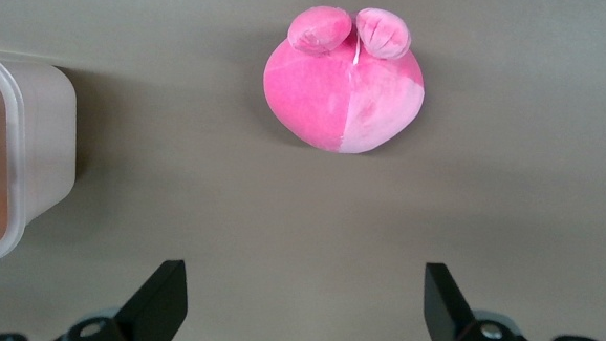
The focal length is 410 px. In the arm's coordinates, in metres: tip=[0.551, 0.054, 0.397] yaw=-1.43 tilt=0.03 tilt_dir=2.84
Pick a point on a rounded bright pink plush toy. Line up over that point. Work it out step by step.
Rounded bright pink plush toy: at (342, 79)
Going straight down, the gripper lands at: (328, 142)
Gap right in the picture ≈ 0.016 m
Gap up in the picture ≈ 0.068 m
Picture right, in the arm's axes = (cos(yaw), sin(yaw)) = (cos(-1.43), sin(-1.43)) = (0.140, -0.990)
Picture up, in the arm's axes = (-sin(yaw), cos(yaw)) = (0.990, 0.140)
Move = gap right × picture right + gap up × picture up = 0.016 × (0.140, -0.990) + 0.068 × (0.990, 0.140) = (0.070, -0.006) m
Goal = tip + move = (0.551, 0.054) + (0.070, -0.006) = (0.621, 0.048) m
Distance to move = √(0.070² + (-0.006)²) = 0.070 m
Lined up before moving (within 0.02 m)? 0.070 ≥ 0.02, so no
